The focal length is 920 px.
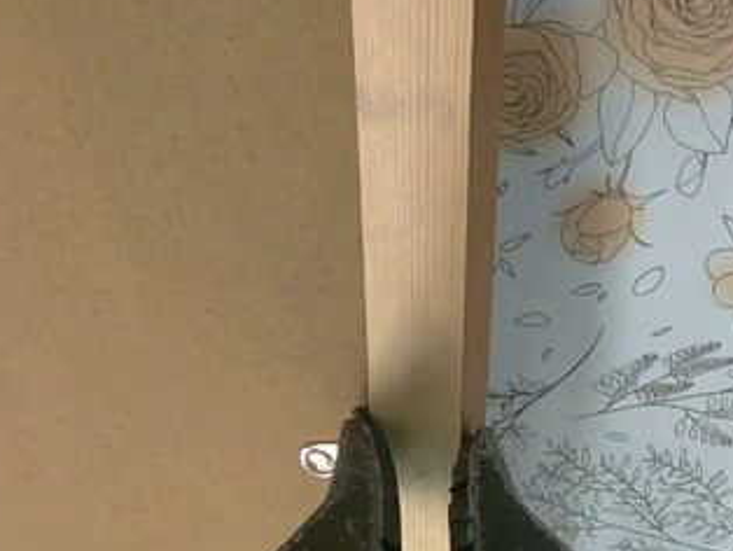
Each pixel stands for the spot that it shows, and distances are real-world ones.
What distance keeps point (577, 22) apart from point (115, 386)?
0.120 m

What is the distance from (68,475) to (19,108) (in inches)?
2.97

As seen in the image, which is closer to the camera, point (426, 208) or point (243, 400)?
point (426, 208)

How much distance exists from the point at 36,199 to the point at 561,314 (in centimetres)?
13.2

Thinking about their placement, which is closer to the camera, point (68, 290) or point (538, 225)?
point (68, 290)

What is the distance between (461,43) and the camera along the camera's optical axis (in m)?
0.113

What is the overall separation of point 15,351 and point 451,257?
0.286ft

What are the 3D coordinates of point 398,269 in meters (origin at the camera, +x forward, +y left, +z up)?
(0.128, -0.005, 0.001)

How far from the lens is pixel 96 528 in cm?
19.0

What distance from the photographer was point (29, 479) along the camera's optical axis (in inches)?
7.28

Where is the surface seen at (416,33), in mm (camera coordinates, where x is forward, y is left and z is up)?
(113, -6, 29)

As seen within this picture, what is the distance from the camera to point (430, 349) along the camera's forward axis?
5.23 inches

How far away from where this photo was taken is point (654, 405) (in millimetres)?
241

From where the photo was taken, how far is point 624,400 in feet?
0.793

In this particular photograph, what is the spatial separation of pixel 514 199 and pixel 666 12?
2.11 inches

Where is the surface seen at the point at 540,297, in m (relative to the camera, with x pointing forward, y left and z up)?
(0.231, -0.044, -0.006)

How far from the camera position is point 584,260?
22.3 cm

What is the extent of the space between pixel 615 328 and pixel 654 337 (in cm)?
1.1

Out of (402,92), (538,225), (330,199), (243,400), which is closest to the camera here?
(402,92)

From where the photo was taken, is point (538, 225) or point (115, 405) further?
point (538, 225)

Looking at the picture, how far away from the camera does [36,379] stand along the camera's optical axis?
6.71 inches

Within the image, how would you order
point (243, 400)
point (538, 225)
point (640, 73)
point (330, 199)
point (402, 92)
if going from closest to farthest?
point (402, 92) → point (330, 199) → point (243, 400) → point (640, 73) → point (538, 225)

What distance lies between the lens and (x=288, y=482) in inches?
6.72
